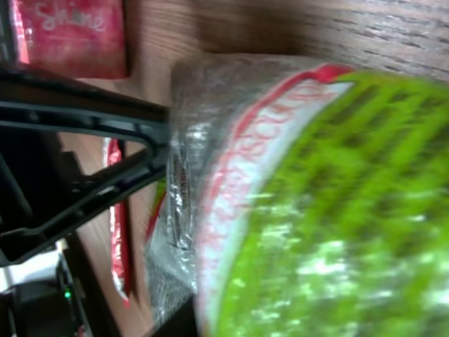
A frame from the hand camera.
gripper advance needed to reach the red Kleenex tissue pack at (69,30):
12.3cm.
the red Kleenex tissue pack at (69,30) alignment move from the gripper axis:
10.6cm to the left, 7.3cm up.
